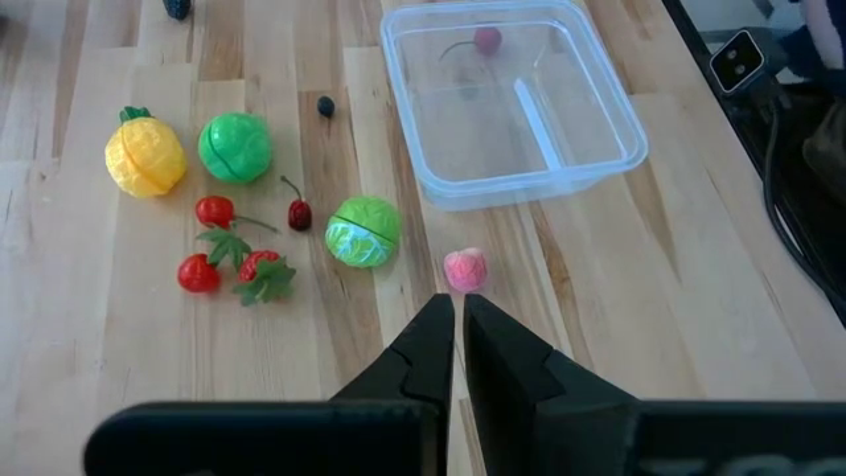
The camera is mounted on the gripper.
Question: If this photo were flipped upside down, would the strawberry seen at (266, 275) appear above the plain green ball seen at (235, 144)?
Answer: yes

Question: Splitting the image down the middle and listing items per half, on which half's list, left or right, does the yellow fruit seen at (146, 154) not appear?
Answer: right

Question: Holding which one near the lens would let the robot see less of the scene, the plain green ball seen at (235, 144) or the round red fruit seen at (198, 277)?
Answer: the plain green ball

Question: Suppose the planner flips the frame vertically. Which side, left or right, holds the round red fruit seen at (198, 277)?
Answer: left

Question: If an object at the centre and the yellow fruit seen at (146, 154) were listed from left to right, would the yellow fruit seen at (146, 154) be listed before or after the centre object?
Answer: before

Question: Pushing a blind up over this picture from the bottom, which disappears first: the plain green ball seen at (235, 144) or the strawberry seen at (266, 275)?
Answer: the strawberry

